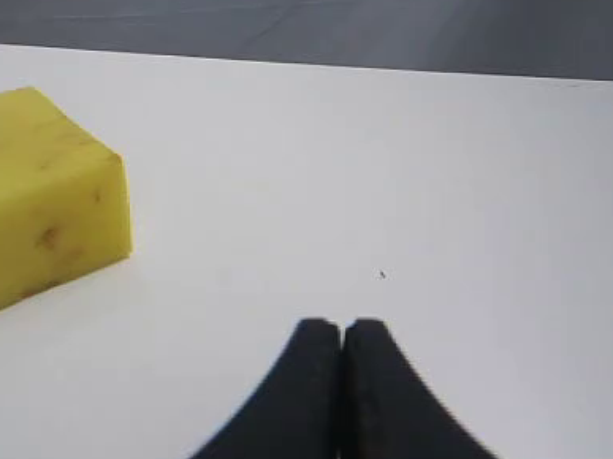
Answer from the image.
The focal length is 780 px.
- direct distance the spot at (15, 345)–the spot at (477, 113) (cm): 38
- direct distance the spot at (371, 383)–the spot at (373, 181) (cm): 43
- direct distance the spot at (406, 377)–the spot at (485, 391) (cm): 29
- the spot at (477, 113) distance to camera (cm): 61
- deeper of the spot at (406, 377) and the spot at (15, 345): spot at (15, 345)
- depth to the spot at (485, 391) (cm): 37
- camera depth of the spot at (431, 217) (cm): 49
